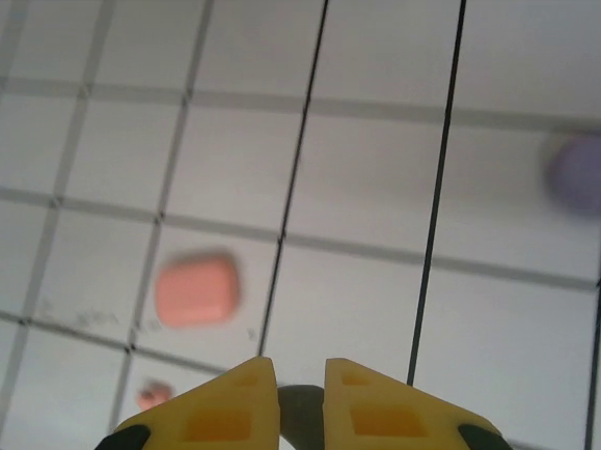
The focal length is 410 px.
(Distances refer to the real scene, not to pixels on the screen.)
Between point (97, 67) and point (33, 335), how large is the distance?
231 mm

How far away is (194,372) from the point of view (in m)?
0.287

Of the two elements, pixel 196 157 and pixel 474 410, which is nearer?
pixel 474 410

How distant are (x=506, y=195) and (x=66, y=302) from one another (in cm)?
33.2

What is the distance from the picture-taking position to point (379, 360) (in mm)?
263

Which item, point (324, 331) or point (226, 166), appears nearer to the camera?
point (324, 331)

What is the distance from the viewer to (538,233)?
10.09 inches

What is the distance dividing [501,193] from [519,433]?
0.477 feet

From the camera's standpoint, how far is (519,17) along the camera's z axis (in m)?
0.283

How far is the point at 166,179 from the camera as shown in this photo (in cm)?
32.0

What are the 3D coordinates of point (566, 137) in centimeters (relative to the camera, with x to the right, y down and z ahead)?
(16.9, -5.6, 26.3)

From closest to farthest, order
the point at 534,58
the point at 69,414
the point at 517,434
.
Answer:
the point at 517,434
the point at 534,58
the point at 69,414

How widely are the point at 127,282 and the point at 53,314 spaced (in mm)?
70

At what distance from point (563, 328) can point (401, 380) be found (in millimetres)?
101

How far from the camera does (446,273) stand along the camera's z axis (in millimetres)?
263

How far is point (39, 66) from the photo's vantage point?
368mm

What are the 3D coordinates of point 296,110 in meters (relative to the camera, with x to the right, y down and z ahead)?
(-0.003, -0.085, 0.306)

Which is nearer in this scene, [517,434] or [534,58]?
[517,434]

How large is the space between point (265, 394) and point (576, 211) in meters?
0.256

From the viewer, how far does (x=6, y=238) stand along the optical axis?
342mm

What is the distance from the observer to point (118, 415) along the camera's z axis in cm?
29.3

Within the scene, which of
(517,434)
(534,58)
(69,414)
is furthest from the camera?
(69,414)

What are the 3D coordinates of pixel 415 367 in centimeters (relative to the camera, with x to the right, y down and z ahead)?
(7.3, 9.0, 25.7)
